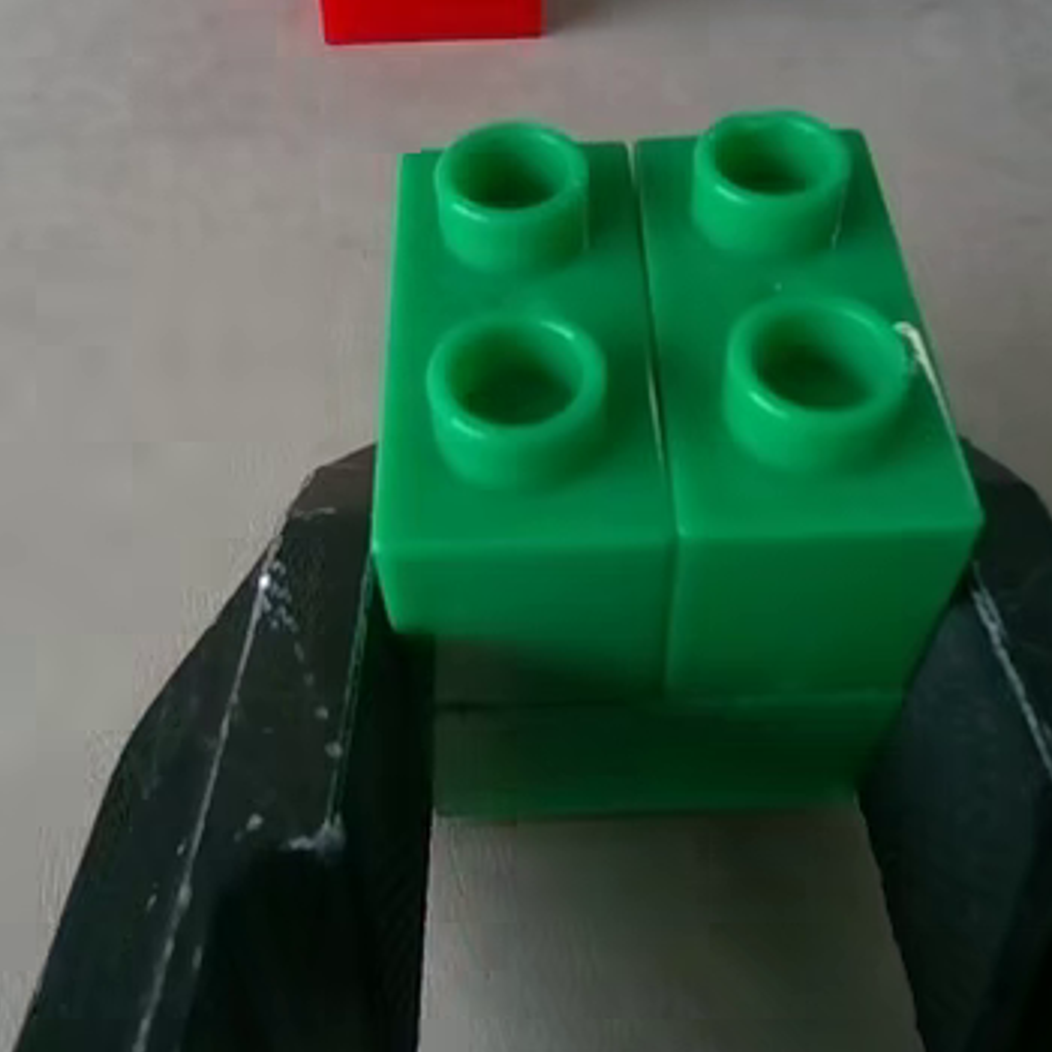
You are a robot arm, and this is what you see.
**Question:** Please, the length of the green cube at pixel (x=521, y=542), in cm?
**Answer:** 3.9

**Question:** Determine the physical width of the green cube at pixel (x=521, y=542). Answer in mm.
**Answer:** 16

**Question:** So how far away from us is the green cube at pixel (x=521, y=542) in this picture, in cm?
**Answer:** 6.5

